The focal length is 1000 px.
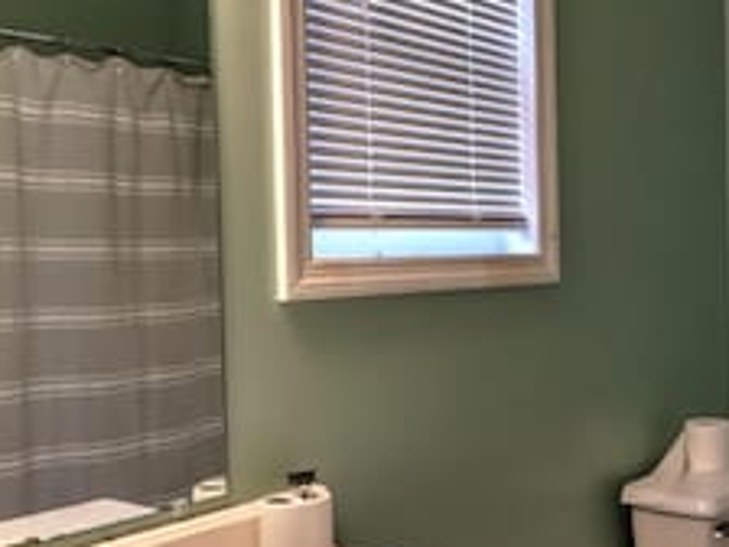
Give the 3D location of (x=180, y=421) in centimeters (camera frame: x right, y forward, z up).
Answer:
(-24, 140, -20)

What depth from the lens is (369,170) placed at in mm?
1670

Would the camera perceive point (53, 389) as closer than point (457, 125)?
Yes

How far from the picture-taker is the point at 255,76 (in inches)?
58.5

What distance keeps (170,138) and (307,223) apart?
24 cm

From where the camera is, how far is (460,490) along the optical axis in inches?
71.5

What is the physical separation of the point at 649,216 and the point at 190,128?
4.21 ft

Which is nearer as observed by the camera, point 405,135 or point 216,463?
point 216,463

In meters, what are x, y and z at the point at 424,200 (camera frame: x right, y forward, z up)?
(0.11, 1.78, 0.13)

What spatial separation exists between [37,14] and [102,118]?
14 centimetres

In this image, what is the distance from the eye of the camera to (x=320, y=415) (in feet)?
5.16

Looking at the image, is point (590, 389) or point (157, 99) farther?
point (590, 389)

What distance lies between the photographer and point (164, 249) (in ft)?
4.58

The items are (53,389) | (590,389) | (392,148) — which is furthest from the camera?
(590,389)

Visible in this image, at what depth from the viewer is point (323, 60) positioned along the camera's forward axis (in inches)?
62.6

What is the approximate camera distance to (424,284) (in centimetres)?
172

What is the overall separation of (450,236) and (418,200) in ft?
0.39

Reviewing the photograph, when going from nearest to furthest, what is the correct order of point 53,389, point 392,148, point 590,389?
point 53,389 < point 392,148 < point 590,389

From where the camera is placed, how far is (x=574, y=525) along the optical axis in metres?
2.08

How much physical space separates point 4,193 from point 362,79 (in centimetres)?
62

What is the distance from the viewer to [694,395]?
2.49m

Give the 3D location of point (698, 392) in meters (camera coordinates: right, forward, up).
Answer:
(0.87, 2.50, -0.31)

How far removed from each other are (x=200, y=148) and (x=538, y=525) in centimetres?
105
